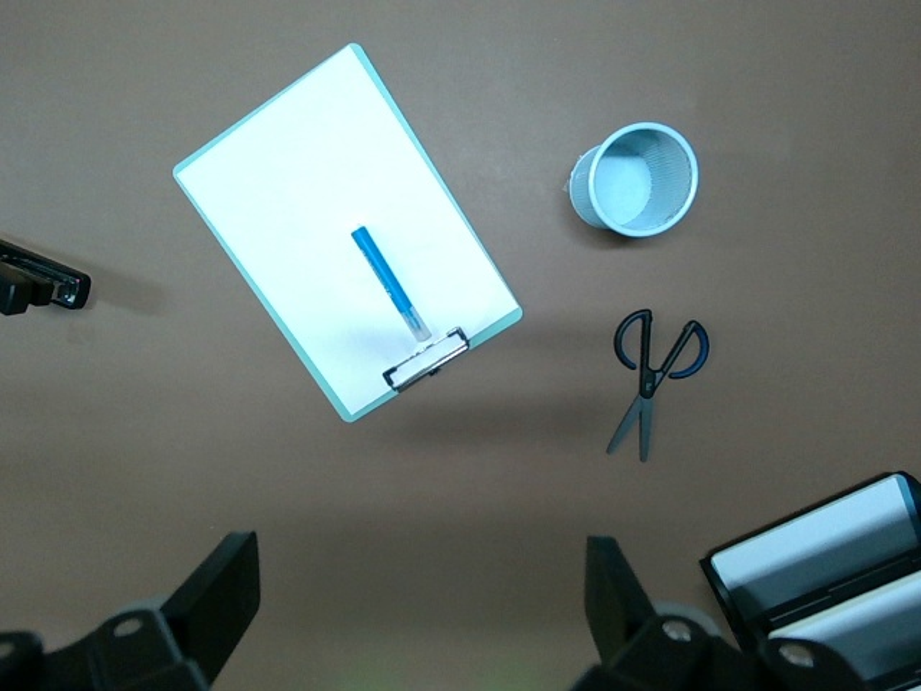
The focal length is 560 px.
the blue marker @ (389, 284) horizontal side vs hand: Left
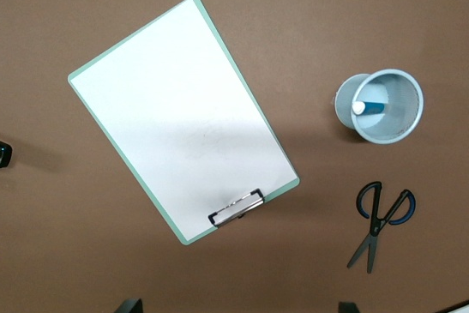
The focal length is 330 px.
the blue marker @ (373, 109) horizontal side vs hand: Right
